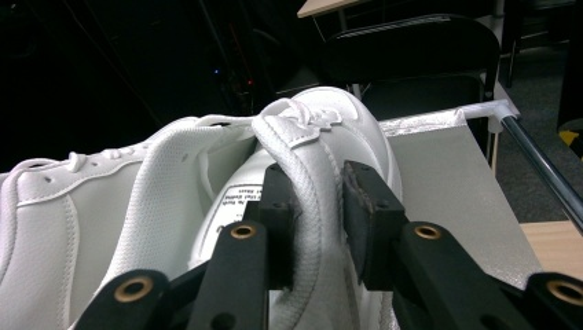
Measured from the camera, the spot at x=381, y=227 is 72 mm away.
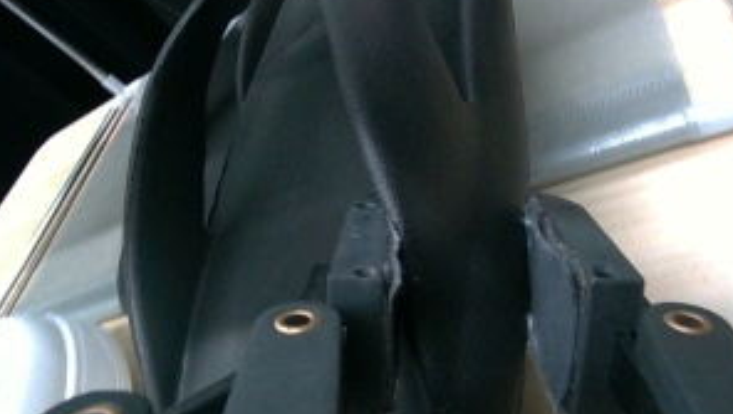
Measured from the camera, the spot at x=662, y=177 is 154 mm away.
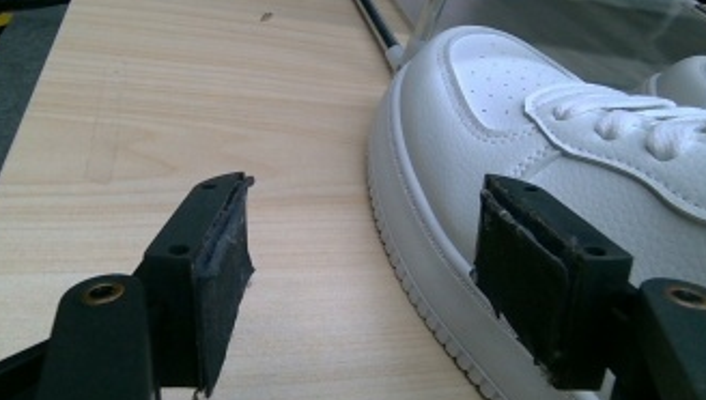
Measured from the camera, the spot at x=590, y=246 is 74 mm away.
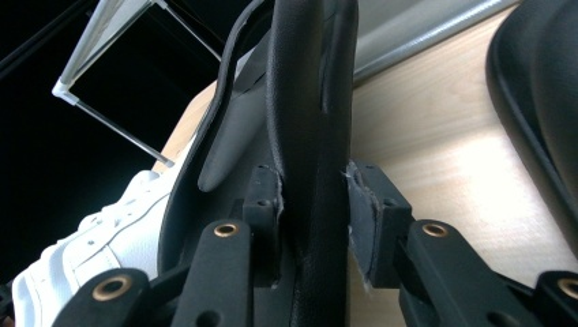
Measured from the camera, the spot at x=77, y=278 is 177 mm away.
